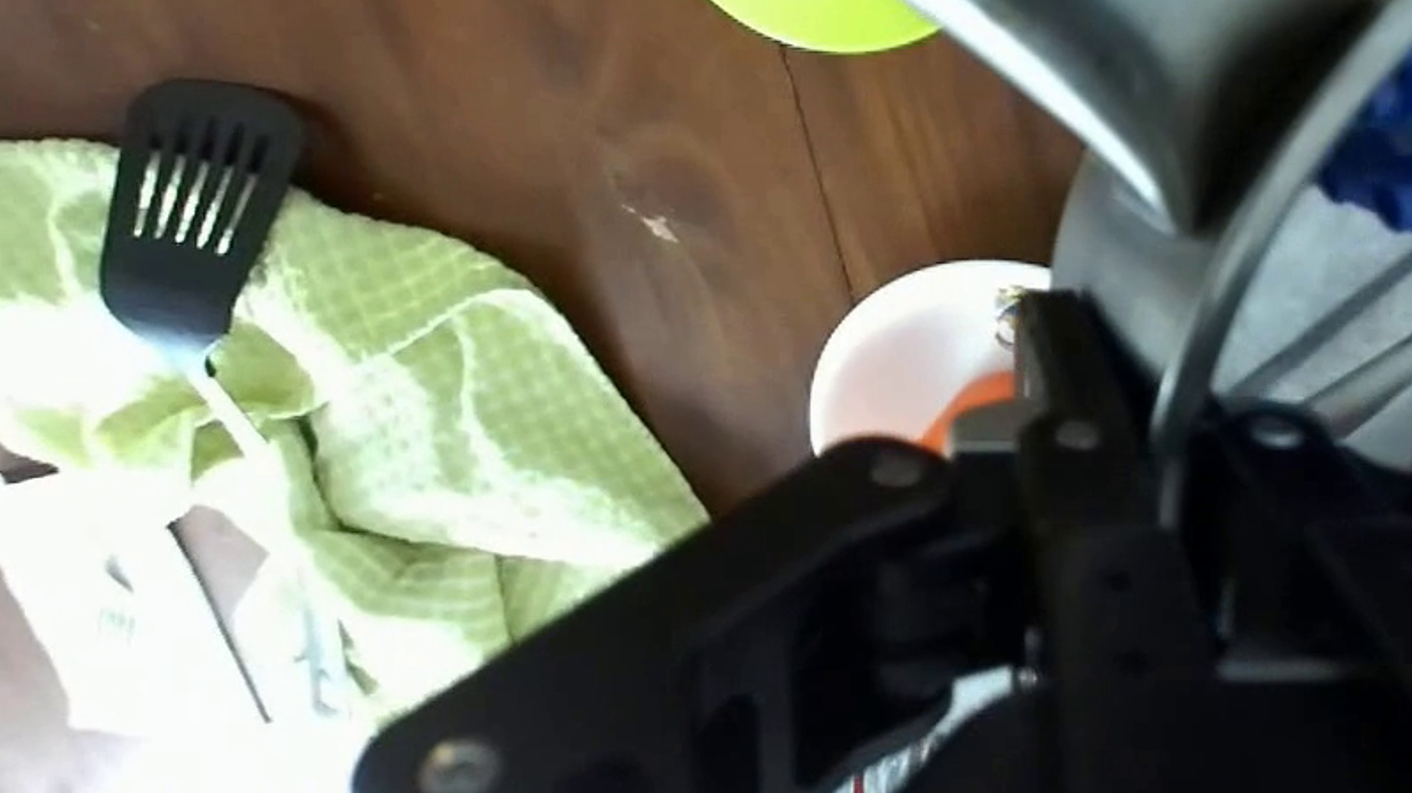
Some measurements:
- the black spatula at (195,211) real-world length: 10.7 cm.
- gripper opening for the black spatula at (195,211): 6.5 cm.
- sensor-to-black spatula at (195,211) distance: 50.0 cm.
